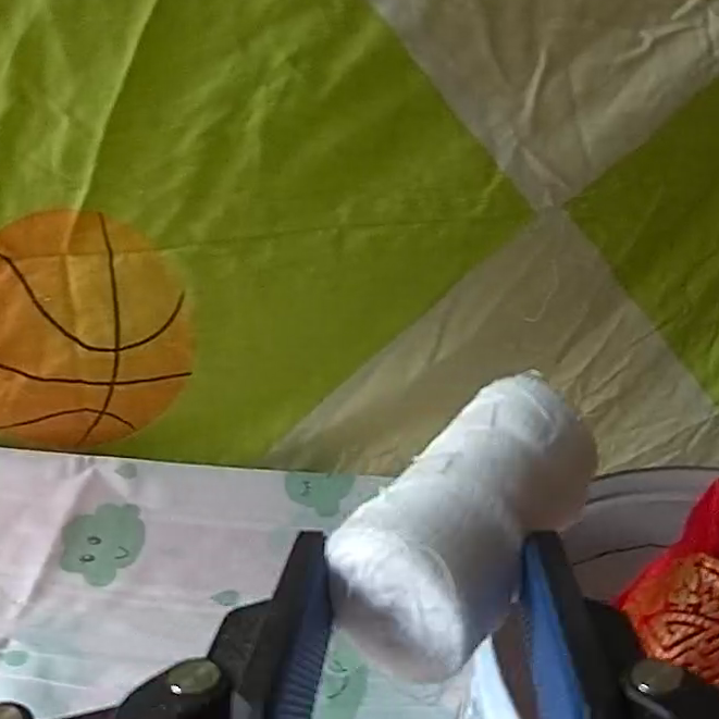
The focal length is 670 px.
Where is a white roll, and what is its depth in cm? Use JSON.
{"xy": [423, 565], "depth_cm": 10.3}
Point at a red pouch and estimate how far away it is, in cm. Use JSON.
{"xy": [714, 609], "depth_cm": 15.6}
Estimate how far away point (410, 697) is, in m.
0.239
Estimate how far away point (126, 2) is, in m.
0.244
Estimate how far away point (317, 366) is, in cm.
35.9
